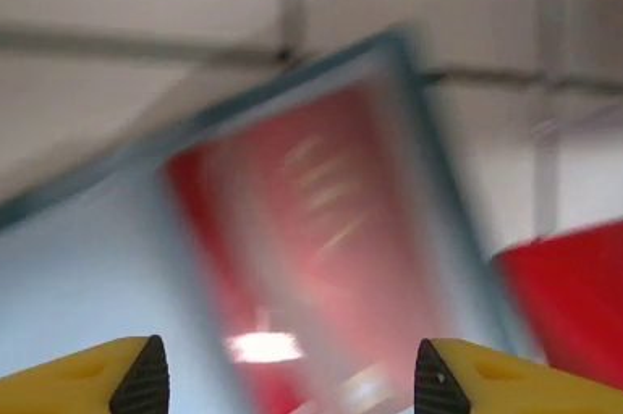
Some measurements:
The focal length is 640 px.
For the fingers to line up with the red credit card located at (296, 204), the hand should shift 0.2cm to the right.
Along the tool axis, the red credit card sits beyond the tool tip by 6.0cm.
